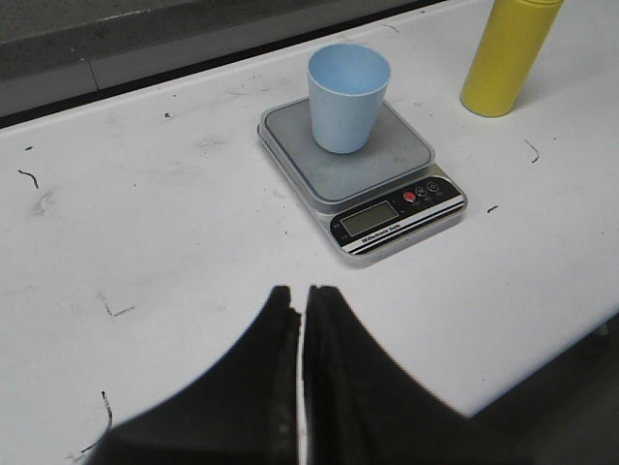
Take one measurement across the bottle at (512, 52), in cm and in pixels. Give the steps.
Actual span ≈ 6.1 cm
Edge pixels: (481, 38), (532, 62)
Span in pixels = √((532 - 481)² + (62 - 38)²) = 56 px
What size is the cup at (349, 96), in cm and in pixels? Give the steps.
Actual span ≈ 9.9 cm
Edge pixels: (349, 45), (349, 152)
Span in pixels = 152 - 45 = 107 px
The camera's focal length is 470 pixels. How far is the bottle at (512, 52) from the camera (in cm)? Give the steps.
Distance = focal length · actual span / span in pixels = 470 · 6.1 / 56 = 51.2 cm
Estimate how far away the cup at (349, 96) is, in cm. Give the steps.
Distance = focal length · actual span / span in pixels = 470 · 9.9 / 107 = 43.5 cm
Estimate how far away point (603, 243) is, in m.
0.466
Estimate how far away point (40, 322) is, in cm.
38.7
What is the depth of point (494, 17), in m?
0.497
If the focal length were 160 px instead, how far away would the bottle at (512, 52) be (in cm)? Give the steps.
Distance = focal length · actual span / span in pixels = 160 · 6.1 / 56 = 17.4 cm
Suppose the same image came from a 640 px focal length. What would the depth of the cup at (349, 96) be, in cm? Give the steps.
Distance = focal length · actual span / span in pixels = 640 · 9.9 / 107 = 59.2 cm
